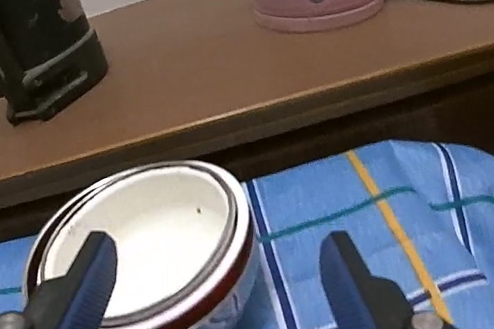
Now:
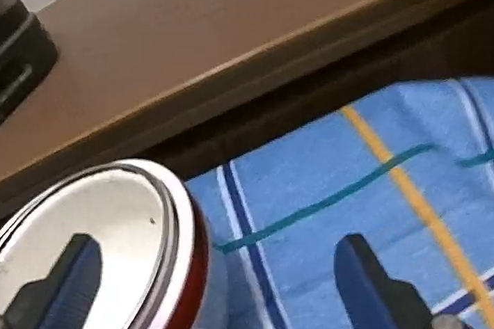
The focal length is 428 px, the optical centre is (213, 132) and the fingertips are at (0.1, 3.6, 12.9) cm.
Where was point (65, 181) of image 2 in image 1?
[134, 170]
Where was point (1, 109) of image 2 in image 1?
[54, 105]
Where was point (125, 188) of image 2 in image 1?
[189, 181]
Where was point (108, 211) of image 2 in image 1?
[165, 199]
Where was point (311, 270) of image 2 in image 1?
[311, 265]
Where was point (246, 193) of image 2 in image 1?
[265, 204]
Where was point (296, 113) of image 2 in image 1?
[310, 150]
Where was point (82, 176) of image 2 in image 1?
[150, 168]
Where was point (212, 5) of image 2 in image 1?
[252, 53]
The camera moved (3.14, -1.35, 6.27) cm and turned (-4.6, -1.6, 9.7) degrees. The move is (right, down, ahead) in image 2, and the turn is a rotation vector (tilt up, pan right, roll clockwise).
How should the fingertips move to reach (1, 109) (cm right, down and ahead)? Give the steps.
Same point in image 1: (54, 105)
Lens distortion: too large to triangulate
Depth ≈ 31.8 cm
Right of the camera ≈ -17.3 cm
Down from the camera ≈ -1.9 cm
From the fingertips = (right, down, depth) − fingertips = (-17.3, -1.9, 31.8) − (0.1, 3.6, 12.9) = (-17.4, -5.5, 18.9) cm
Between the fingers? no
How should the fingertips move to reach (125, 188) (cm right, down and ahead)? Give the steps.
Same point in image 1: (189, 181)
Lens distortion: small
Without the rotation = (189, 181) rotated by (4.6, 1.6, -9.7) degrees = (207, 149)
Disparity in x = 207 − 125 = 82 px
Pixels from centre = 207 − 213 = -6 px
Depth = (focal length × move right − pixels from centre × move ahead) / disparity = (428 × 3.14 − (-6) × 6.27) / 82 = (1343.92 − (-37.62)) / 82 = 1381.54 / 82 = 16.8 cm
Right of the camera = (x − centre x) × depth / focal length = (125 − 213) × 16.8 / 428 = -3.5 cm
Down from the camera = (y − centre y) × depth / focal length = (188 − 132) × 16.8 / 428 = 2.2 cm
From the fingertips = (right, down, depth) − fingertips = (-3.5, 2.2, 16.8) − (0.1, 3.6, 12.9) = (-3.6, -1.4, 3.9) cm
Between the fingers? no
